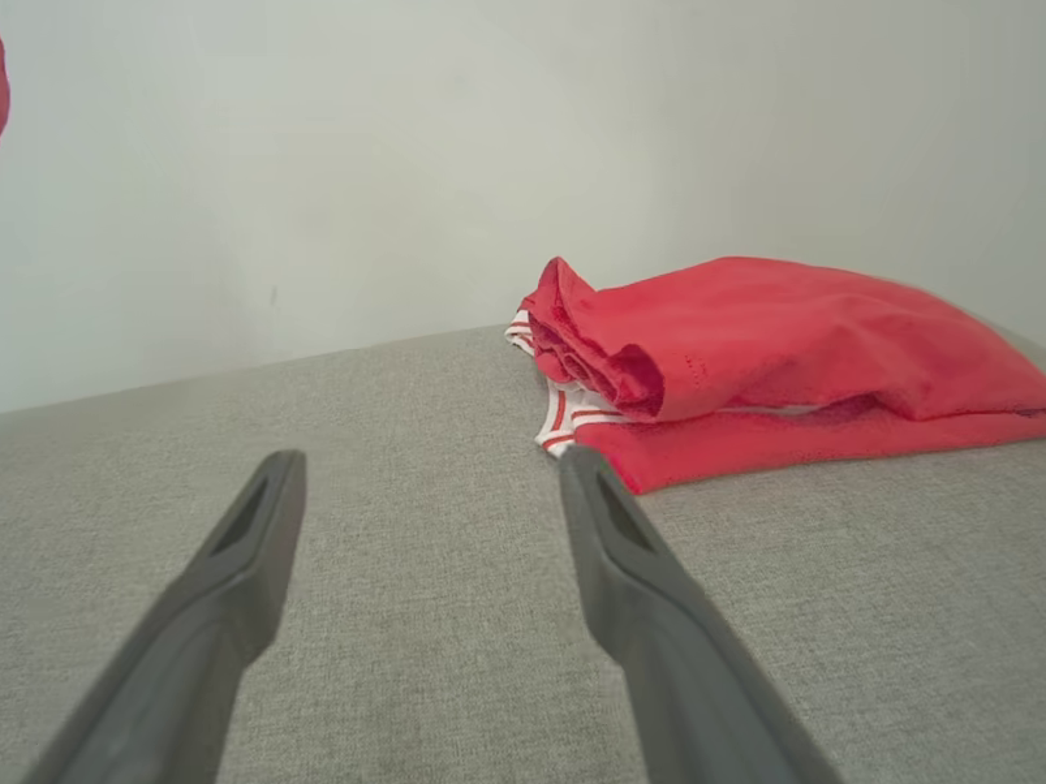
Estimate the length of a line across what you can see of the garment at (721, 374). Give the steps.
Actual span ≈ 20.9 cm
Edge pixels: (545, 376), (1040, 372)
Span in the image = √((1040 − 545)² + (376 − 372)²) = 495 px
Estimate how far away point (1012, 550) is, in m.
0.207
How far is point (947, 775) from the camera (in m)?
0.155
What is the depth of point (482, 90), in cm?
50.1
